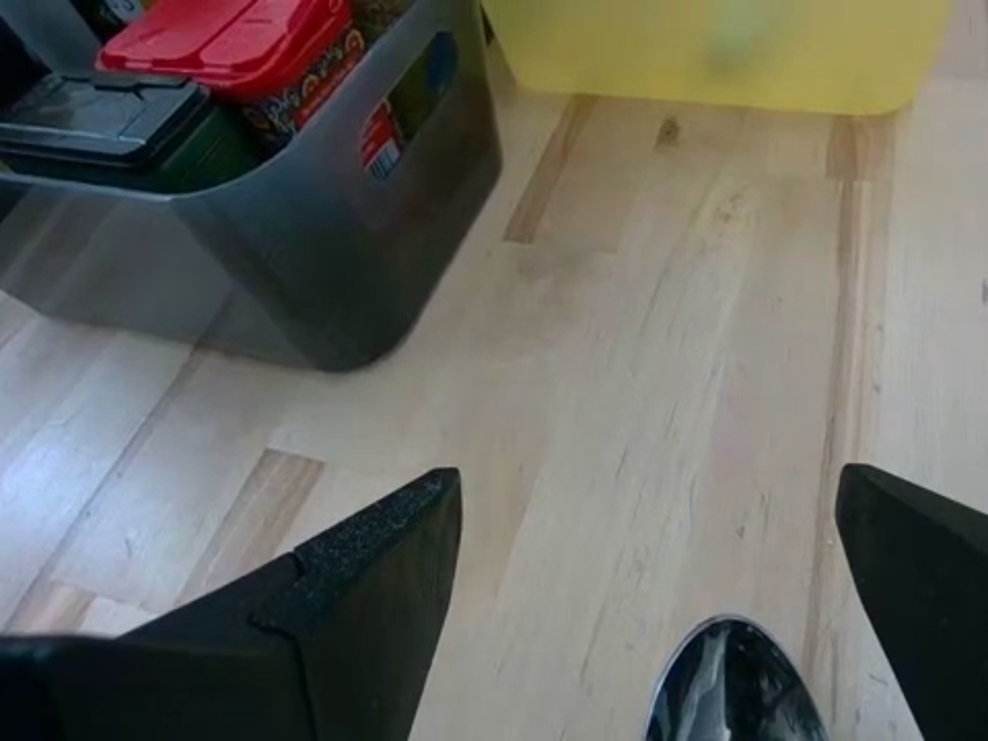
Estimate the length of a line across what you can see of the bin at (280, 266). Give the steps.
Actual span: about 17.9 cm
Opposite edges: (31, 305), (497, 147)
Span in the image = sqrt((497 - 31)^2 + (305 - 147)^2) = 492 px
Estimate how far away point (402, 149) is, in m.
0.20
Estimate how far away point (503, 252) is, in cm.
23.8
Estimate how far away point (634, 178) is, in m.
0.25
